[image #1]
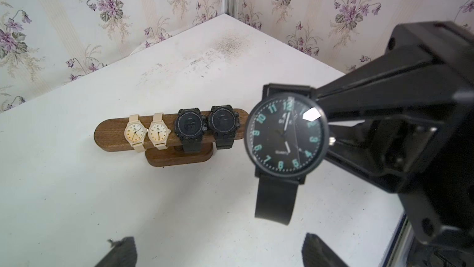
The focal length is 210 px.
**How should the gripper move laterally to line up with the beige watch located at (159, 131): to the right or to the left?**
left

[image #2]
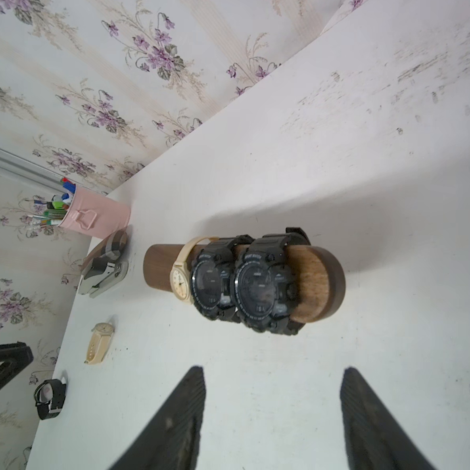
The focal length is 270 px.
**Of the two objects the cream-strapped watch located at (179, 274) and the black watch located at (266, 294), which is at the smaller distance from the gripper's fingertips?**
the black watch

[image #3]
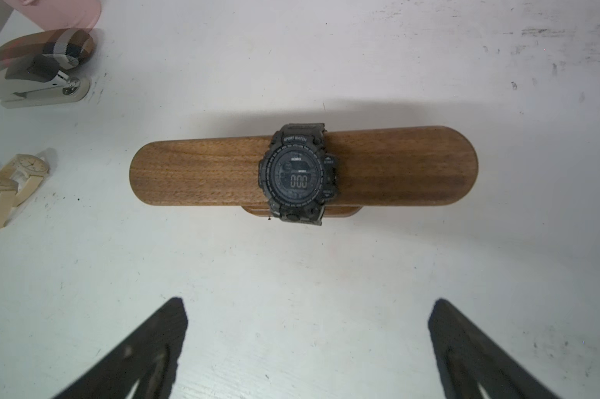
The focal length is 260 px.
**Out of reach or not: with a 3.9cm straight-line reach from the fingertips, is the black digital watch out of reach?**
yep

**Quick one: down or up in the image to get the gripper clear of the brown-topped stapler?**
down

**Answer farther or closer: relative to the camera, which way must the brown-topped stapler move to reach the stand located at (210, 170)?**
closer

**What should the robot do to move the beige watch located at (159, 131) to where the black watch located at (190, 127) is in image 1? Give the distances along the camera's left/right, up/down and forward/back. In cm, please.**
right by 4.9cm / up by 0.6cm / back by 0.0cm

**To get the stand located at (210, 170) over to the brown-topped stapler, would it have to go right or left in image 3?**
left

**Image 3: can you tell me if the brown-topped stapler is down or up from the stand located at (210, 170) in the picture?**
up

